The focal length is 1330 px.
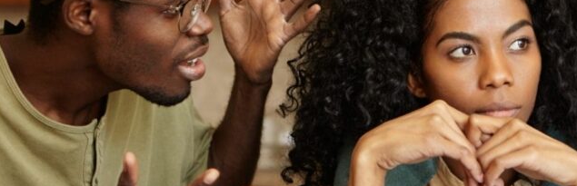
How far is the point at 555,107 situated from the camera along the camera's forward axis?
1721 millimetres

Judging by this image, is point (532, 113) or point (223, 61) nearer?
point (532, 113)

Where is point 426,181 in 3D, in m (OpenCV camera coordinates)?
(0.17, 0.11, 1.68)

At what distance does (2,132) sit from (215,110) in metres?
2.38

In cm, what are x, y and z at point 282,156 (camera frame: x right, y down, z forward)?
(-1, 10, 204)

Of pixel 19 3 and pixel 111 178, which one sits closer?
pixel 111 178

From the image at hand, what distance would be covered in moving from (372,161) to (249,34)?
43 centimetres

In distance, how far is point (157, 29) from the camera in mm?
1759

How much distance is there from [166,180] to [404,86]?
1.55 ft

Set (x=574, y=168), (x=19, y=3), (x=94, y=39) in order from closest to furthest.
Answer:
(x=574, y=168)
(x=94, y=39)
(x=19, y=3)

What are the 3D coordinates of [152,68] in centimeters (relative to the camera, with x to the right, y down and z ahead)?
(-18, -3, 177)

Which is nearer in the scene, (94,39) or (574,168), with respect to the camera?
(574,168)

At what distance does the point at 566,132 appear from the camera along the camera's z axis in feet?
5.67

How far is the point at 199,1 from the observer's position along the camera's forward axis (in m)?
1.78

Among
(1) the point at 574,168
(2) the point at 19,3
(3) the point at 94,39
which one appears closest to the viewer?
(1) the point at 574,168

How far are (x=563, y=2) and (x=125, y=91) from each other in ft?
2.25

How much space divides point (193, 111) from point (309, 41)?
34 centimetres

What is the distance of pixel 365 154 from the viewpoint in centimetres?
157

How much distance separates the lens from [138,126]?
77.8 inches

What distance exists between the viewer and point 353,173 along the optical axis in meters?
1.58

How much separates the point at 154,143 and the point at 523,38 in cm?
64

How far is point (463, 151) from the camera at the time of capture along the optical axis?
151cm

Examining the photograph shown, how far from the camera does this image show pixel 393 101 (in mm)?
1713
